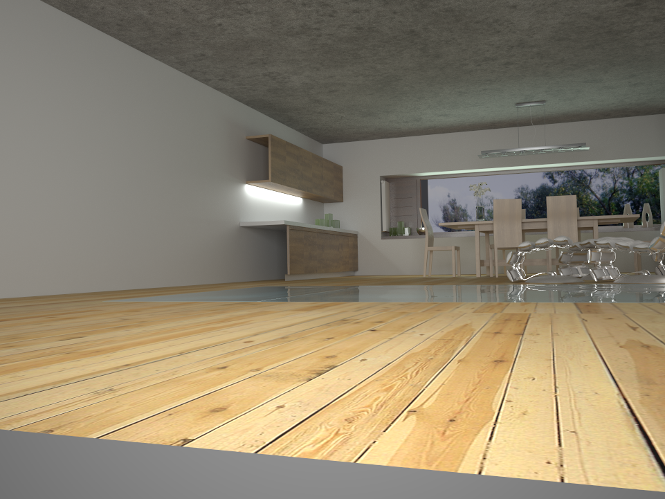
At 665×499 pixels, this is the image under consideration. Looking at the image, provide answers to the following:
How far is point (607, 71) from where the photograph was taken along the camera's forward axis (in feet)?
23.9

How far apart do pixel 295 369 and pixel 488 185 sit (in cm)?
1005

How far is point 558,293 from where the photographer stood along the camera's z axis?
3819mm

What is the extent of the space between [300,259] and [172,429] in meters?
7.77

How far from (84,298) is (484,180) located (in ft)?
26.1

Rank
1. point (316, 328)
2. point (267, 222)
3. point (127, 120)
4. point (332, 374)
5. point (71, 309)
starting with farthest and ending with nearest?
1. point (267, 222)
2. point (127, 120)
3. point (71, 309)
4. point (316, 328)
5. point (332, 374)

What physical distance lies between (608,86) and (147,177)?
5.88m

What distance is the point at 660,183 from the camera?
9275 mm

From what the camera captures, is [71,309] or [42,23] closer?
[71,309]

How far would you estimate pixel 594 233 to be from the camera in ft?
25.7

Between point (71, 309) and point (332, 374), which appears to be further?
point (71, 309)

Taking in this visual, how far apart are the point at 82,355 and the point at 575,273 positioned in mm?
6047

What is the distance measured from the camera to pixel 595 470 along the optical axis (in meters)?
0.62

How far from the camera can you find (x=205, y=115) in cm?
748

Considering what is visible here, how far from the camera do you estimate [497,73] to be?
7251 millimetres

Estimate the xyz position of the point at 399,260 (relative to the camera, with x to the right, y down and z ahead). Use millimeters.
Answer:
(1187, 194, 10856)

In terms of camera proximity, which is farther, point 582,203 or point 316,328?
point 582,203

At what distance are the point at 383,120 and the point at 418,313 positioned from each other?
24.1ft

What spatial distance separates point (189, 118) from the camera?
713cm

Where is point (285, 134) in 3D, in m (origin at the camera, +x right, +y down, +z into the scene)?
(-0.75, -1.84, 9.75)

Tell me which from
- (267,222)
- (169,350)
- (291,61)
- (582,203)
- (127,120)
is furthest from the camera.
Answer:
(582,203)

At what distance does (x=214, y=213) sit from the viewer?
7.63m

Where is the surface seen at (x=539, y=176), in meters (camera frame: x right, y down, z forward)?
(3.55, -1.26, 10.49)
